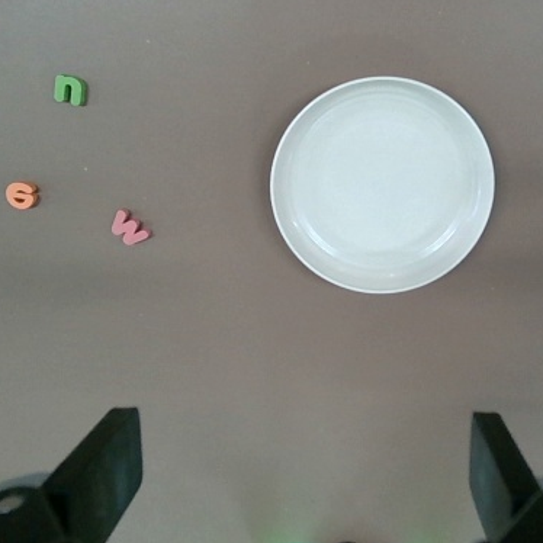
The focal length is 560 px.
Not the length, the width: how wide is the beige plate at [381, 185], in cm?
20.1cm
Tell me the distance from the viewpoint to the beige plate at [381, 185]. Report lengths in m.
0.519m
